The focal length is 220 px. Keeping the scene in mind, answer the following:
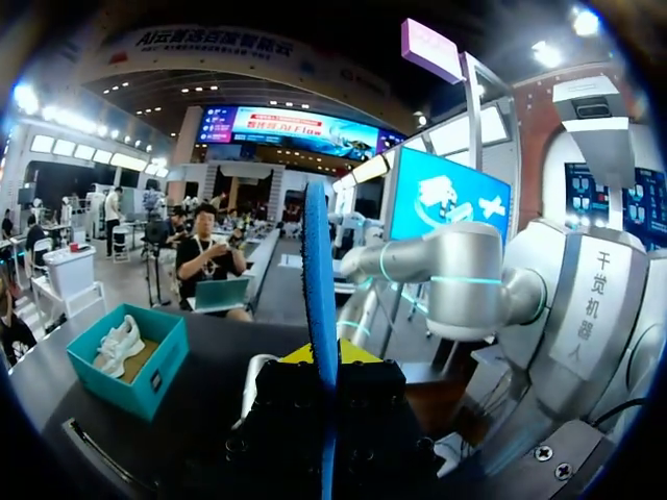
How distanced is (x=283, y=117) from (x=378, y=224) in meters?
4.94

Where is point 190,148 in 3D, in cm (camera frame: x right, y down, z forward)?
(-460.3, -346.7, 546.9)

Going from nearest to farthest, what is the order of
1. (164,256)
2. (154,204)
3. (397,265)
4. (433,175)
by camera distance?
1. (397,265)
2. (433,175)
3. (164,256)
4. (154,204)

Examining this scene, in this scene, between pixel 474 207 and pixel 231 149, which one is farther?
pixel 231 149

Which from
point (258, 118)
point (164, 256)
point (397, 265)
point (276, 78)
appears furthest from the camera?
point (258, 118)

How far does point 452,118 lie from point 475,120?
4.560 feet

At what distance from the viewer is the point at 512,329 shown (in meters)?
0.37

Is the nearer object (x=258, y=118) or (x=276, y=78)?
(x=276, y=78)

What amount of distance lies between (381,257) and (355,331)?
203 mm

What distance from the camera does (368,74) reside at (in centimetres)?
433.2

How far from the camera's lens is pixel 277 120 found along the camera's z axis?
5.65m

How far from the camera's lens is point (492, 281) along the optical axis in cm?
25.2

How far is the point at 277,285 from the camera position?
367.7 cm

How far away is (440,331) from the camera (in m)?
0.29

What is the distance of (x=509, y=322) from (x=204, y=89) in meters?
7.55

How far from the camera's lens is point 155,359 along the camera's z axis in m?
0.39

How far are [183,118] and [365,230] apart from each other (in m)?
7.17

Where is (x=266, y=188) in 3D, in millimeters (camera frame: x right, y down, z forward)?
(-2026, -2072, 6395)

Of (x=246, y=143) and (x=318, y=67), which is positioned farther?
(x=246, y=143)

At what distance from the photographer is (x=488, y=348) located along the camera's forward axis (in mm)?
934

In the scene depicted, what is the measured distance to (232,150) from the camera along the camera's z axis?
598.6 centimetres

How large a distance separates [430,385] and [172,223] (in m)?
3.77

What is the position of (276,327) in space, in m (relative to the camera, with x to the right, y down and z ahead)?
(-0.256, 0.337, 0.964)
